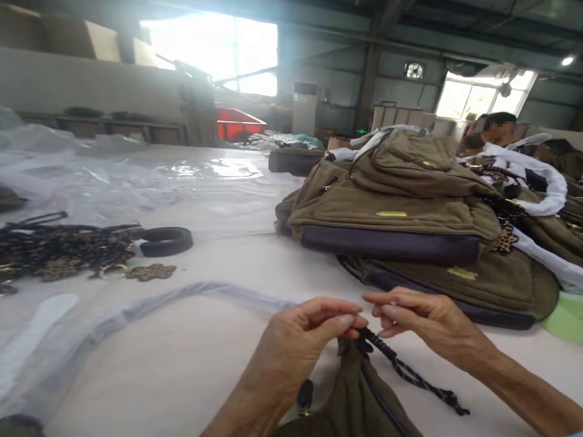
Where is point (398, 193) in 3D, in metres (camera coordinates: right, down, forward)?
(0.172, -0.053, 0.416)

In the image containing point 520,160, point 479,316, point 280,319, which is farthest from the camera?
point 520,160

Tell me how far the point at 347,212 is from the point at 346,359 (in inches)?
9.85

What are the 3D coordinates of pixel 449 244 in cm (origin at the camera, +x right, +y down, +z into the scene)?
(22.0, 5.0, 34.5)

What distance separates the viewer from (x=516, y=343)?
0.309 metres

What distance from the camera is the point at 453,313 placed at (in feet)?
0.762

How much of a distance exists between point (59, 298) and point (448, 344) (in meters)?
0.503

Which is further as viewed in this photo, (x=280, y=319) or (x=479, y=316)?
(x=479, y=316)

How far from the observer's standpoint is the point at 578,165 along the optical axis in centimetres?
90.6

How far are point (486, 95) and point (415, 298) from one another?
378.33 inches

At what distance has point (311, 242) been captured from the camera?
415mm

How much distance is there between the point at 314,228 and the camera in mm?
418

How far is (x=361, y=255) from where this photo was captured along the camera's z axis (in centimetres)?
39.4

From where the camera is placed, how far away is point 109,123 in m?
2.333

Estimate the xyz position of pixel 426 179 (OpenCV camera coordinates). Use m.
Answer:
(0.197, -0.077, 0.372)

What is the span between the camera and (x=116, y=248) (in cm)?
53.6

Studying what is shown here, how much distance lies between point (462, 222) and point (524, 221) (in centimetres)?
17.5

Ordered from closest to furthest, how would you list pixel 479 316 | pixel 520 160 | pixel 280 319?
pixel 280 319 → pixel 479 316 → pixel 520 160

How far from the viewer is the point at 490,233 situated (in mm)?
338

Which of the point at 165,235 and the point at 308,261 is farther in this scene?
the point at 165,235

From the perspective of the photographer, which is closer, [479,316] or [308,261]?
[479,316]

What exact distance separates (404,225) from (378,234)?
0.133 ft

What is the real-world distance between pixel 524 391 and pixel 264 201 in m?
0.754
